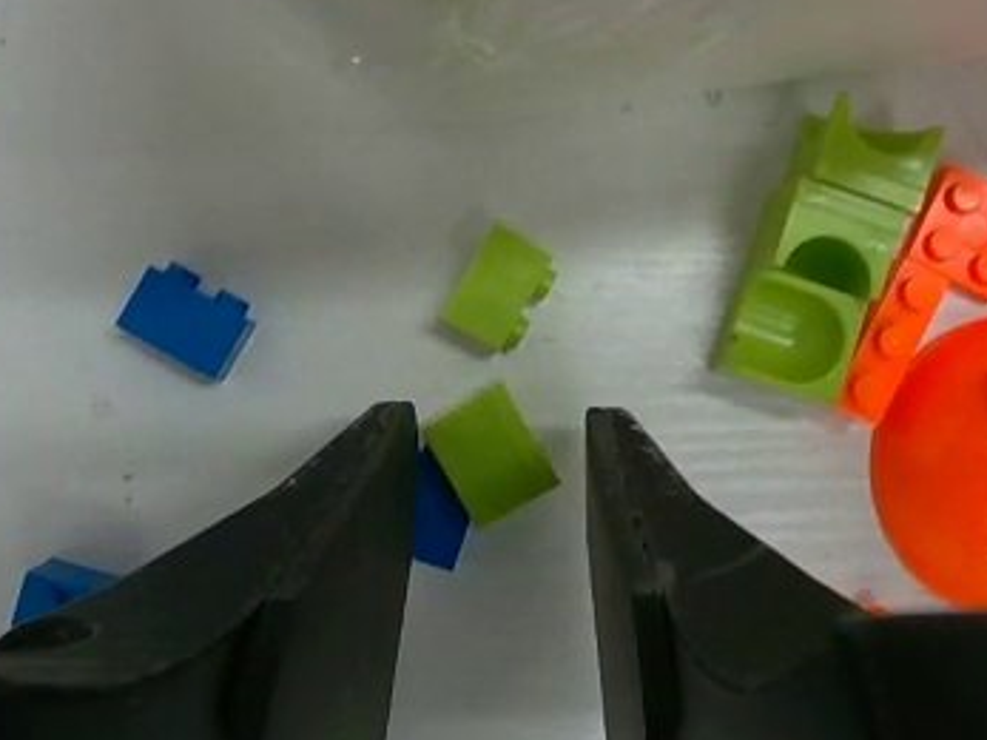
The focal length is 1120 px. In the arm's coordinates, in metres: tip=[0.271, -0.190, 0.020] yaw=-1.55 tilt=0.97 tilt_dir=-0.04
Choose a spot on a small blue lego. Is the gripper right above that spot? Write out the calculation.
Small blue lego: pixel (442, 519)
Spot straight below the gripper: (513, 429)
Gap right in the picture ≈ -0.009 m
Gap up in the picture ≈ -0.013 m
Picture right, in the arm's axes = (cos(yaw), sin(yaw)) = (cos(-1.55), sin(-1.55)) = (0.021, -1.000)
Picture up, in the arm's axes = (-sin(yaw), cos(yaw)) = (1.000, 0.021)
Move = gap right × picture right + gap up × picture up = -0.009 × (0.021, -1.000) + (-0.013) × (1.000, 0.021) = (-0.013, 0.009) m
New position = tip + move = (0.271, -0.190) + (-0.013, 0.009) = (0.258, -0.181) m
Length of the move = √((-0.013)² + 0.009²) = 0.016 m
Lined up (within 0.02 m)? 0.016 < 0.02, so yes
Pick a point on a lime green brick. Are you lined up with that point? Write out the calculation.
Lime green brick: pixel (510, 277)
Spot straight below the gripper: (513, 429)
Gap right in the picture ≈ 0.000 m
Gap up in the picture ≈ 0.021 m
Picture right, in the arm's axes = (cos(yaw), sin(yaw)) = (cos(-1.55), sin(-1.55)) = (0.021, -1.000)
Picture up, in the arm's axes = (-sin(yaw), cos(yaw)) = (1.000, 0.021)
Move = gap right × picture right + gap up × picture up = 0.000 × (0.021, -1.000) + 0.021 × (1.000, 0.021) = (0.021, 0.000) m
New position = tip + move = (0.271, -0.190) + (0.021, 0.000) = (0.292, -0.190) m
Length of the move = √(0.021² + 0.000²) = 0.021 m
Lined up (within 0.02 m)? 0.021 ≥ 0.02, so no
